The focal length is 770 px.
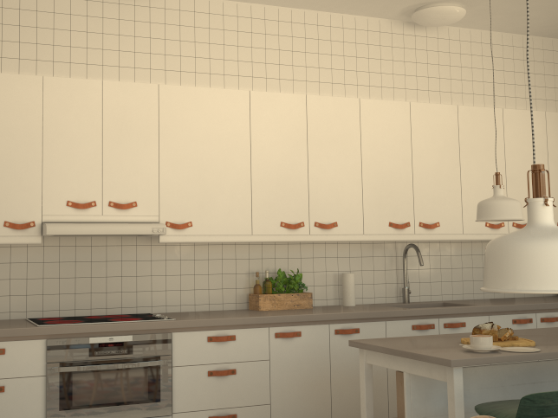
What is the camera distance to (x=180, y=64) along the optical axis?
4.65m

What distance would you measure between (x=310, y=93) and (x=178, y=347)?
1.87 metres

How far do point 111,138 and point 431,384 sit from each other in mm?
2232

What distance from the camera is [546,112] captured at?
5.88 metres

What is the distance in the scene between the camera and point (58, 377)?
13.1ft

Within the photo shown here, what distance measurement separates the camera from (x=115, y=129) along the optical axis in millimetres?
4444

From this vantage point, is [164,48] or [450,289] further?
[450,289]

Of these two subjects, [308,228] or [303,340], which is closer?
[303,340]

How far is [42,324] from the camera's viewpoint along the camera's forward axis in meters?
4.01

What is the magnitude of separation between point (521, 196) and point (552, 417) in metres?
2.88

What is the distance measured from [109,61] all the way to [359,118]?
1713 millimetres

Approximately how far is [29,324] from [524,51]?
4045mm

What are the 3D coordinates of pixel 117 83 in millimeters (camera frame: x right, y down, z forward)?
(-954, -742, 4464)

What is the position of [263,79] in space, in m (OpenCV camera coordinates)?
(-0.10, -0.83, 4.89)

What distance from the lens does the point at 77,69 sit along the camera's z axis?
4.38 meters

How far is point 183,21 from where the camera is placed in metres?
4.68

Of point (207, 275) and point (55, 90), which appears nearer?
point (55, 90)

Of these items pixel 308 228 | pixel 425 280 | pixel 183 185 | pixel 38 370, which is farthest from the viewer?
pixel 425 280

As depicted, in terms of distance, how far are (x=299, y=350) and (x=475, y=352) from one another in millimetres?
1464

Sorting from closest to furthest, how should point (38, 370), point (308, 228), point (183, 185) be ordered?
point (38, 370), point (183, 185), point (308, 228)

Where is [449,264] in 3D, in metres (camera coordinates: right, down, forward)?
(1.26, 0.41, 5.82)

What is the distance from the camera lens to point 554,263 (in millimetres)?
1394

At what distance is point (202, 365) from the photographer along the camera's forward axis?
14.3 ft
